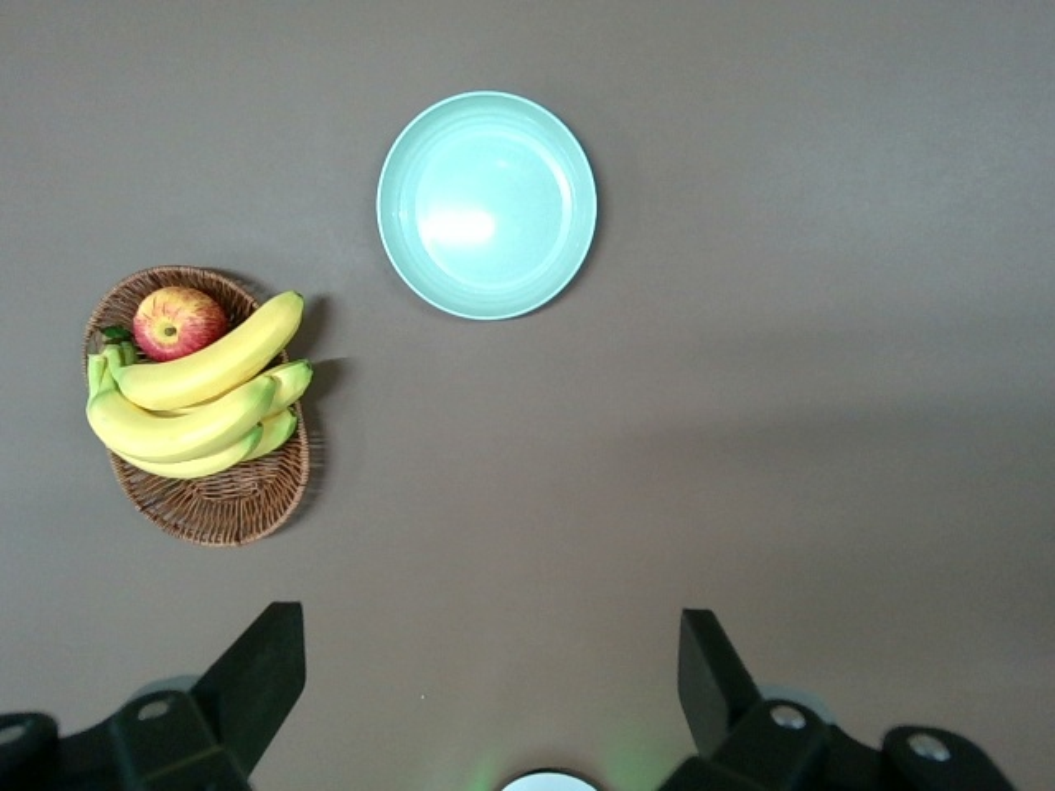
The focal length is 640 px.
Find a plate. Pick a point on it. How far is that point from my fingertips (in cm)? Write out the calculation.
Where the fingertips would meet: pixel (492, 644), depth: about 16.4 cm
Plate: pixel (485, 190), depth: about 58.7 cm
Ahead = object depth - fingertip depth = 58.7 - 16.4 = 42.3 cm
Right of the fingertips: about -3.3 cm
Down from the fingertips: about -25.8 cm
Total distance = sqrt(ahead^2 + right^2 + down^2) = sqrt(42.3^2 + (-3.3)^2 + (-25.8)^2) = 49.7 cm
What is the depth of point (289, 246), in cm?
61.3
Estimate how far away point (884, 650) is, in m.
0.661
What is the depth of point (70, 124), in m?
0.600
